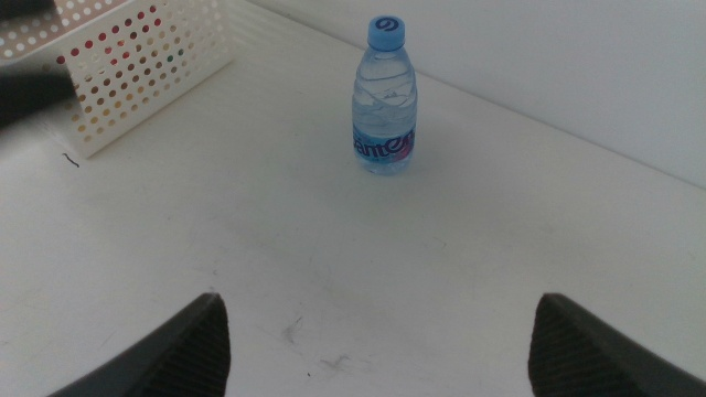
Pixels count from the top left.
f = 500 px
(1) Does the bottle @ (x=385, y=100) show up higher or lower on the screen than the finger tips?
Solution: higher
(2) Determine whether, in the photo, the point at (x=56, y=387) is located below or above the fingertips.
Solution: below
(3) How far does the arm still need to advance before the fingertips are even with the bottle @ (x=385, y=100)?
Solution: about 14.3 inches
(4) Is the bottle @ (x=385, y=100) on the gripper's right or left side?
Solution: right
